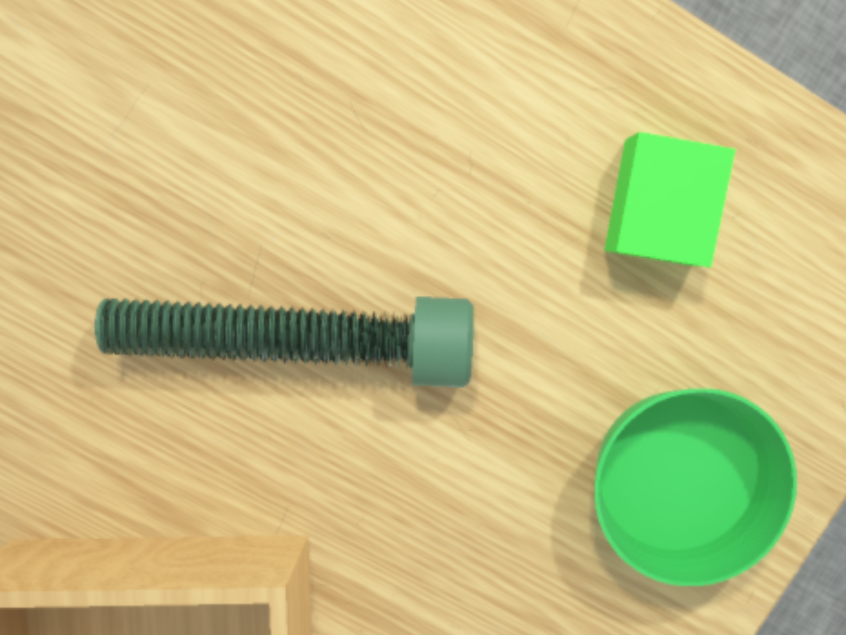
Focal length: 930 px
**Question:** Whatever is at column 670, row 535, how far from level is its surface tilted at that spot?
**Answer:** 0°

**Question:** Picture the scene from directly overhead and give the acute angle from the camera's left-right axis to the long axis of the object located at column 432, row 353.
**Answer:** 3°

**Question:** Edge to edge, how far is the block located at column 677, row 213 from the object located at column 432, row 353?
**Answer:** 51 mm

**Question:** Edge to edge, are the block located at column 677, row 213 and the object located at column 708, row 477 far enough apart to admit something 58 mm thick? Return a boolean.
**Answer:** false

